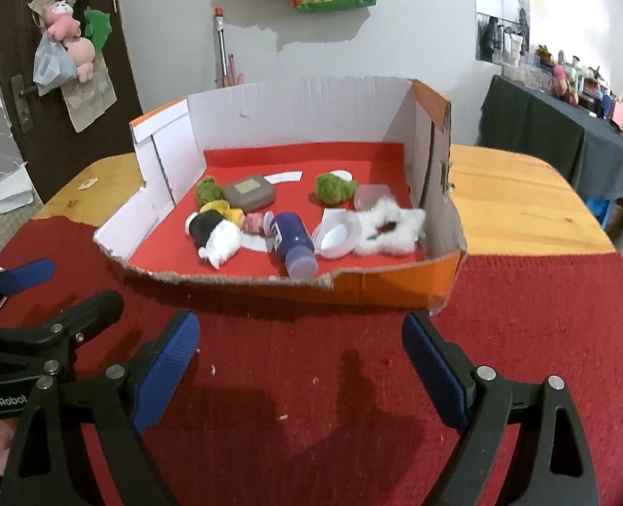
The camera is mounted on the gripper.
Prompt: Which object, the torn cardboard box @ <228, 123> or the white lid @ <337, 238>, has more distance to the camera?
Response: the torn cardboard box

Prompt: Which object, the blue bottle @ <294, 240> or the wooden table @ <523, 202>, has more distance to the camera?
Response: the wooden table

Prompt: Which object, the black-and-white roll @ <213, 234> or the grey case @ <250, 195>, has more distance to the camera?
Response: the grey case

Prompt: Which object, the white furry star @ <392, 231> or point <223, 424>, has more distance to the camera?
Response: the white furry star @ <392, 231>

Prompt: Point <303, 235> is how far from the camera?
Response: approx. 0.197 m

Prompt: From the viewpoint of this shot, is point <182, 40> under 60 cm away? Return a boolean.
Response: false

